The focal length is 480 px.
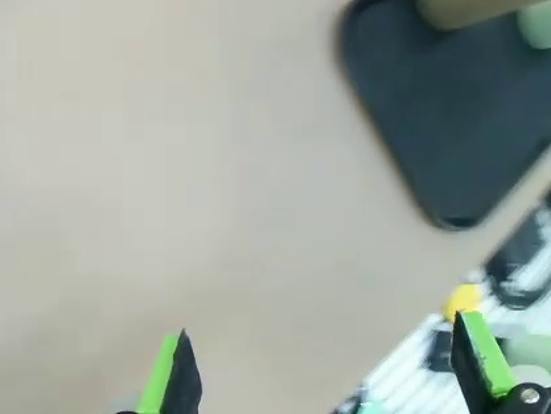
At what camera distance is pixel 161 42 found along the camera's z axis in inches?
14.26

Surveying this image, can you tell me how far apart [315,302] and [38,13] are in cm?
33.3

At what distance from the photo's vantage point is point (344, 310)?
1.395 ft

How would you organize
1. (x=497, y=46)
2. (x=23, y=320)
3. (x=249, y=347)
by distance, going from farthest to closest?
1. (x=497, y=46)
2. (x=249, y=347)
3. (x=23, y=320)

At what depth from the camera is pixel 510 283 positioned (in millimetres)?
688

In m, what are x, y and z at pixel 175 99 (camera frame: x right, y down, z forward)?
(-0.081, -0.083, 0.368)

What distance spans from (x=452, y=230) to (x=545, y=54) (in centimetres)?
27.3

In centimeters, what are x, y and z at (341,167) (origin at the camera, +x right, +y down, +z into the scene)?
(5.8, -3.5, 42.2)

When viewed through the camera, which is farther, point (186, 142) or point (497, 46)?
point (497, 46)

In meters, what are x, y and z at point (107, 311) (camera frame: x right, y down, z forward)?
(-0.131, 0.081, 0.352)

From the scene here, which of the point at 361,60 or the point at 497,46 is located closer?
the point at 361,60

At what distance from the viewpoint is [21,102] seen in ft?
1.068

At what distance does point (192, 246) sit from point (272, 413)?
6.48 inches

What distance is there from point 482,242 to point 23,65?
1.554 feet

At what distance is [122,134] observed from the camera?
0.355 m

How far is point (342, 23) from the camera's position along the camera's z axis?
0.414 m

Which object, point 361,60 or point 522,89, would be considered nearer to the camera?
point 361,60

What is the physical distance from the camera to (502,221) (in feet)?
1.624

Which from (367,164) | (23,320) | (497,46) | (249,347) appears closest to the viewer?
(23,320)

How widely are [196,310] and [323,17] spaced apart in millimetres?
277

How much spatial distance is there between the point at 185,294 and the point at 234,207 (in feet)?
0.264

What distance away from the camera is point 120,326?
0.355 m

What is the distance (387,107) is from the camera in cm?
43.3
